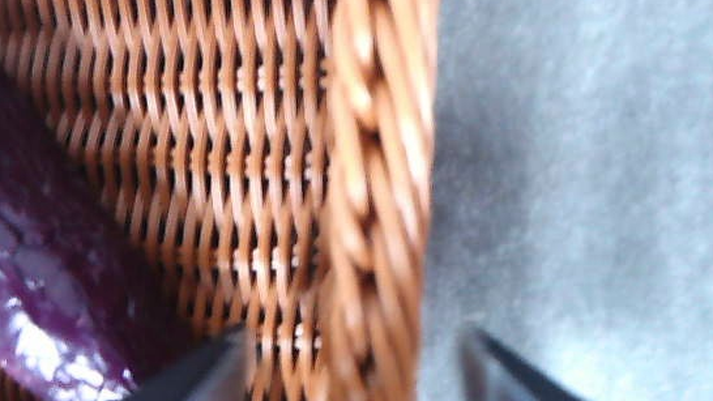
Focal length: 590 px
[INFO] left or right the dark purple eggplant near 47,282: Left.
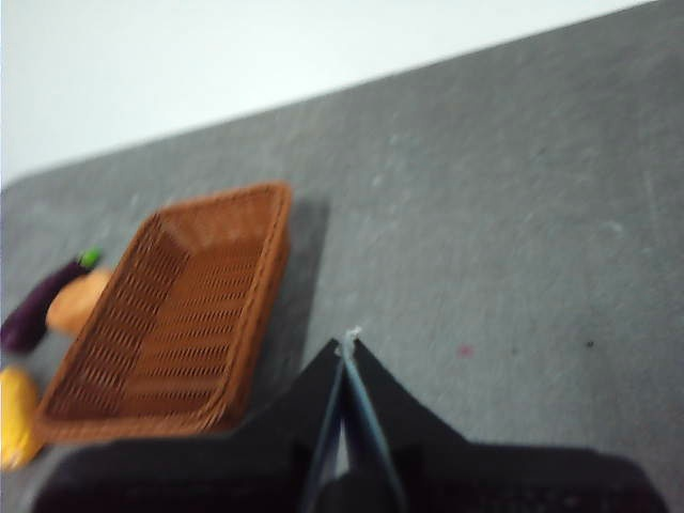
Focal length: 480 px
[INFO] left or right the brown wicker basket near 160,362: Left.
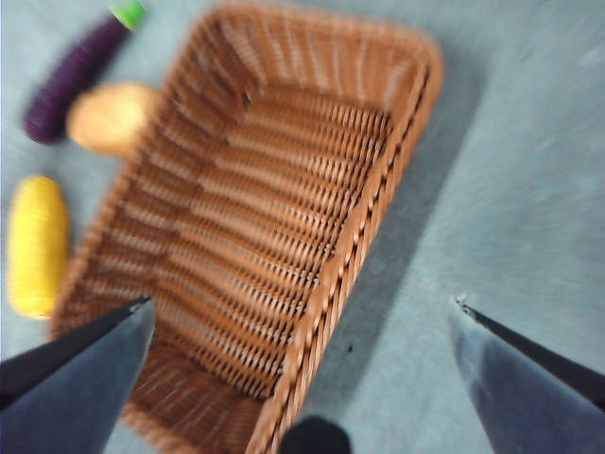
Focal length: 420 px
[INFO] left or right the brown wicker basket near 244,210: Left.
